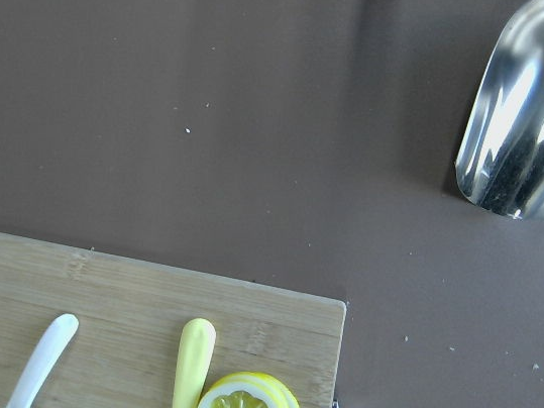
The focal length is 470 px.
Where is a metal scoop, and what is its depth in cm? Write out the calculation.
Location: (517, 165)
Opposite edges: (517, 11), (517, 218)
Apparent size = 218 - 11 = 207 px
Real size: about 12.6 cm
Depth = focal length * real size / apparent size = 470 * 12.6 / 207 = 28.6 cm
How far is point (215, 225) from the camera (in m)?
0.332
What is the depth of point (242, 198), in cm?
33.1
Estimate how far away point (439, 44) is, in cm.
32.2
